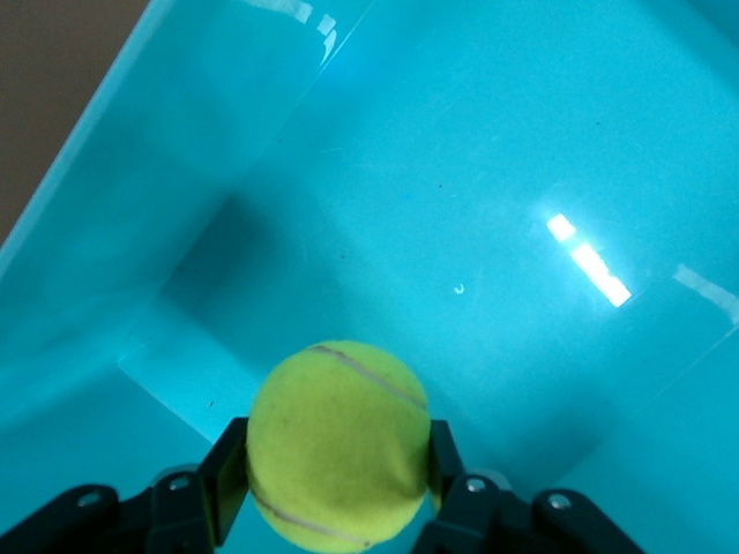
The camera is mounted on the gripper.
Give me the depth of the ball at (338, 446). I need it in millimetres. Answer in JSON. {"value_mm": 130}
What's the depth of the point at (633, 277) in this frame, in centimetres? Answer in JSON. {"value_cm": 20.5}
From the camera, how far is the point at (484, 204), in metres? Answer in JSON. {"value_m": 0.203}
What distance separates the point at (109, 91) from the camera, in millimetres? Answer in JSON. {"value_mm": 109}
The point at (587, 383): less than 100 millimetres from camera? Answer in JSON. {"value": false}
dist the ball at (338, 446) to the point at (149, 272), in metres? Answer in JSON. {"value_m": 0.127}
